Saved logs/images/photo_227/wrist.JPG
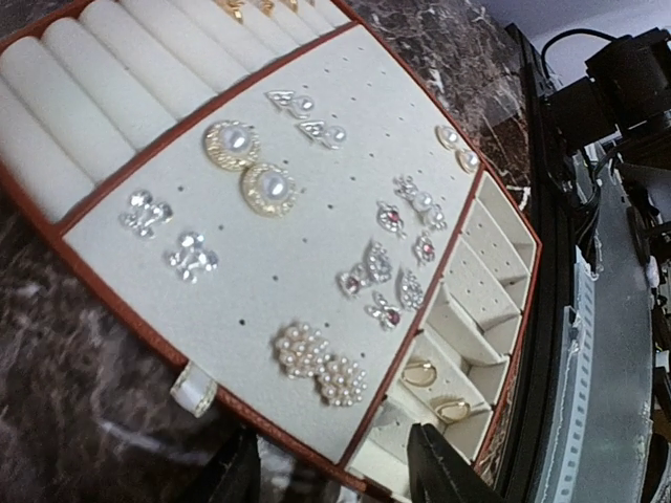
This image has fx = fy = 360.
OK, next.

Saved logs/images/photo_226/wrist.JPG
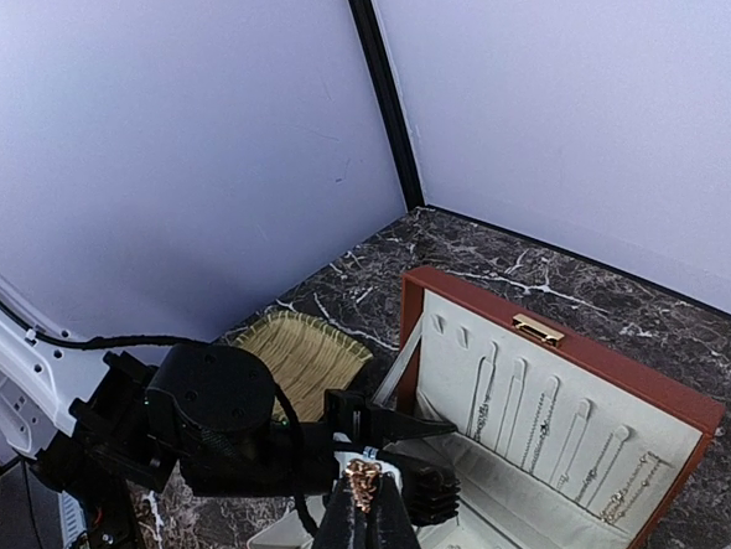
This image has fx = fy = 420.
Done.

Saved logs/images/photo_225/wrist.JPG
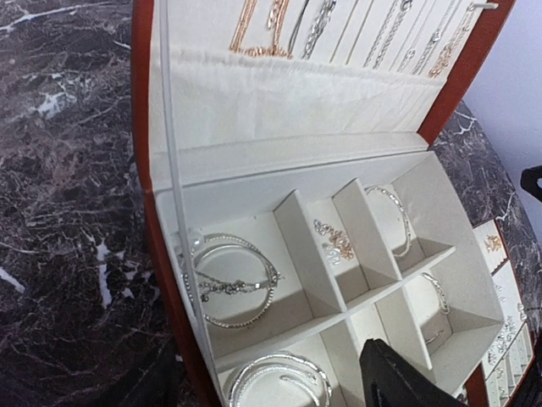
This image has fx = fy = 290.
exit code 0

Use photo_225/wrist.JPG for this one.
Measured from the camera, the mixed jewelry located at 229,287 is 17.2cm away.
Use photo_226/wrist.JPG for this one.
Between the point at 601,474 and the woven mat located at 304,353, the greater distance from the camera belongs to the woven mat located at 304,353.
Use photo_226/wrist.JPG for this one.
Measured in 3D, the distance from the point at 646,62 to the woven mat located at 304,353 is 57.9cm.
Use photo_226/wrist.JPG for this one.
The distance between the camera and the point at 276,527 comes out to 33.2cm.
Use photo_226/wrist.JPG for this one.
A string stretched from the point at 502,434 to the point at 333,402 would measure 12.6cm.
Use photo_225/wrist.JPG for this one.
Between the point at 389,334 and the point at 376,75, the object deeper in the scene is the point at 389,334.
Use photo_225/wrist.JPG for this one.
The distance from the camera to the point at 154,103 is 10.6cm.
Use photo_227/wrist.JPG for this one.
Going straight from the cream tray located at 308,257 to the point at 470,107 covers 19.1cm.
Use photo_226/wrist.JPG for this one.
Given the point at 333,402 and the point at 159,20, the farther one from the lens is the point at 159,20.
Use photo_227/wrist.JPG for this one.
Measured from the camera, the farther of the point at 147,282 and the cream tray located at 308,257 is the cream tray located at 308,257.
